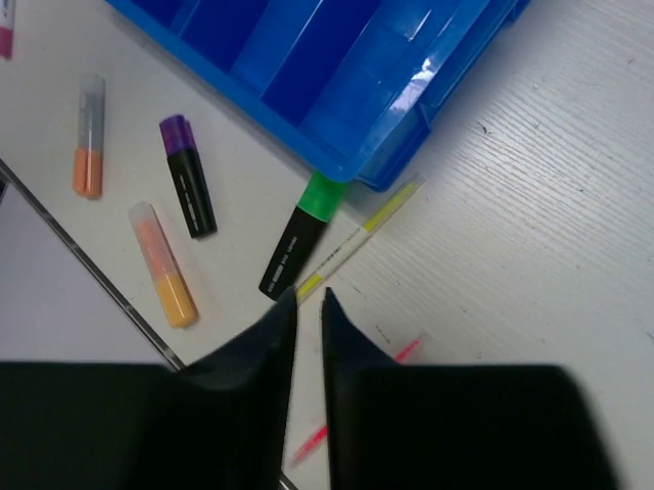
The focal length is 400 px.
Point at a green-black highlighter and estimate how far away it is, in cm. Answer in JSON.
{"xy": [321, 198], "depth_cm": 28.6}
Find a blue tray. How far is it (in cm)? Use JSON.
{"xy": [348, 79], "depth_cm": 28.6}
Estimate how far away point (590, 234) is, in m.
0.236
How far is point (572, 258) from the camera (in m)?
0.239
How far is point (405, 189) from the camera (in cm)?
27.6
